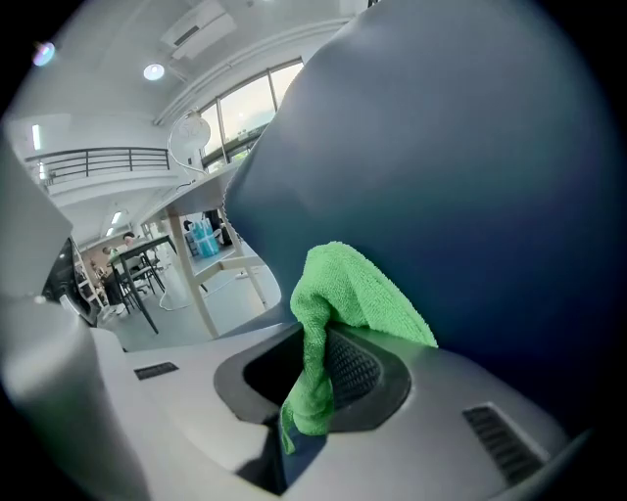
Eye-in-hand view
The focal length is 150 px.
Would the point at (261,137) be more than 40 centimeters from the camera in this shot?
Nope.
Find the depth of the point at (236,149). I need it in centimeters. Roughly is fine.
Approx. 310 centimeters.
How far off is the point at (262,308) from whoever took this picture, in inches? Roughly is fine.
Approx. 40 inches.
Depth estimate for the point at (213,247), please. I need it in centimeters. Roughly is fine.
Approx. 316 centimeters.
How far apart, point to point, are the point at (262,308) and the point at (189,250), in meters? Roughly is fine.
Approx. 4.38 meters.
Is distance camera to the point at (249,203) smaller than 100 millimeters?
Nope.
